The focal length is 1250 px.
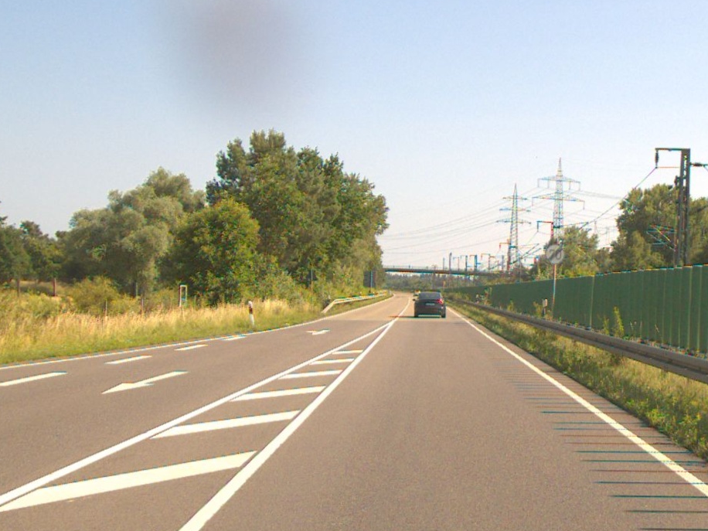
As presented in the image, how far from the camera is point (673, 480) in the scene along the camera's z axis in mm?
9997

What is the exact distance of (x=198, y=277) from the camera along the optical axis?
196 ft

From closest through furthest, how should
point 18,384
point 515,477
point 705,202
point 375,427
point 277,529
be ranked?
point 277,529, point 515,477, point 375,427, point 18,384, point 705,202

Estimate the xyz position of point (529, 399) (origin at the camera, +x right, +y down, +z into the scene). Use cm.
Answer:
(249, 181, 1752)

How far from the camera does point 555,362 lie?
87.4 feet

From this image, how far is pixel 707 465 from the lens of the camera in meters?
10.7

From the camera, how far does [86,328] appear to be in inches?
1399

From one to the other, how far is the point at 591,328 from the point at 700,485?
2066cm

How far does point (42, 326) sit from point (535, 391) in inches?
665

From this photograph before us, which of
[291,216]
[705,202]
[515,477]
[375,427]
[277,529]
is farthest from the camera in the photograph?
[291,216]

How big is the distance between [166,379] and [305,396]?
4.11 meters

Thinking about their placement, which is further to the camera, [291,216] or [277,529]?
[291,216]

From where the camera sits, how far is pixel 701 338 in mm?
17576

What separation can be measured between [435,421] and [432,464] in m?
3.65

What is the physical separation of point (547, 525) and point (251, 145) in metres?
71.8

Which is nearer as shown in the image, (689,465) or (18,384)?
(689,465)

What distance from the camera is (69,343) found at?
99.9ft

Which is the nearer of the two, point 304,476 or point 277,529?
point 277,529

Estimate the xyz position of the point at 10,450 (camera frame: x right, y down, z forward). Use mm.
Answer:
(-3190, 1644, 11929)

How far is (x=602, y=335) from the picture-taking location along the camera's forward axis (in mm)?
25235

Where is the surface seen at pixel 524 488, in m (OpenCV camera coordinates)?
(1.31, 1.64, 9.51)

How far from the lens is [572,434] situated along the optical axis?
43.2 feet

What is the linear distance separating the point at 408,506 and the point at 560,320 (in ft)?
89.9
